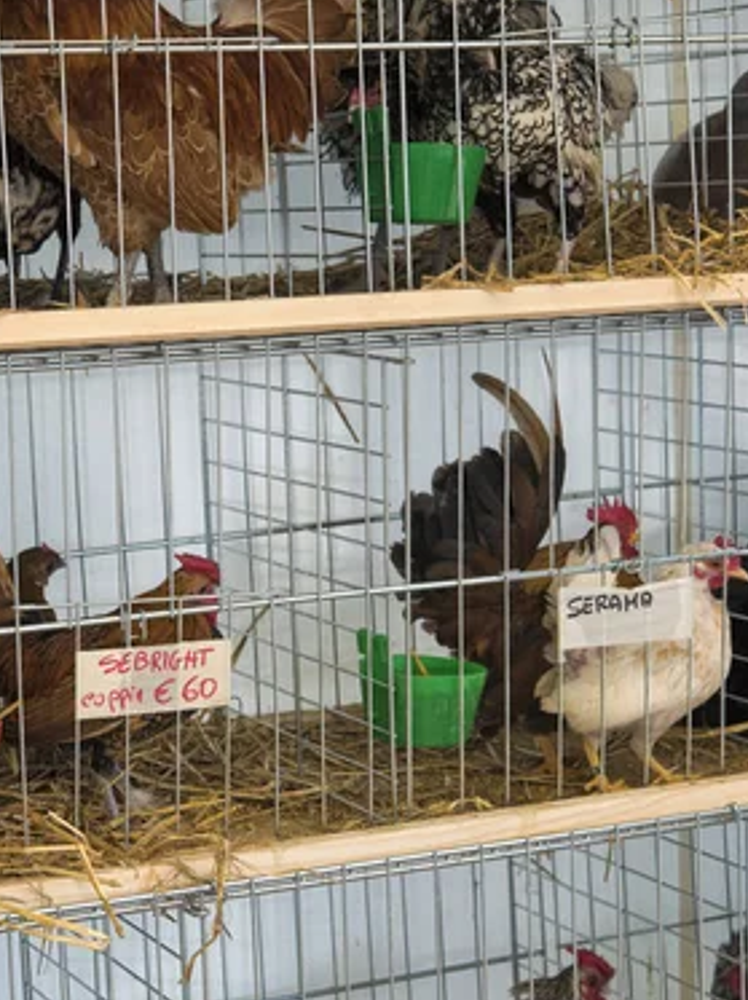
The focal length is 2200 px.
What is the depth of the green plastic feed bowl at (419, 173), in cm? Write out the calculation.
Edges: (361, 164), (485, 164)
Real size ≈ 11.8 cm
Apparent size = 485 − 361 = 124 px
Depth = focal length × real size ÷ apparent size = 2200 × 11.8 ÷ 124 = 209.4 cm
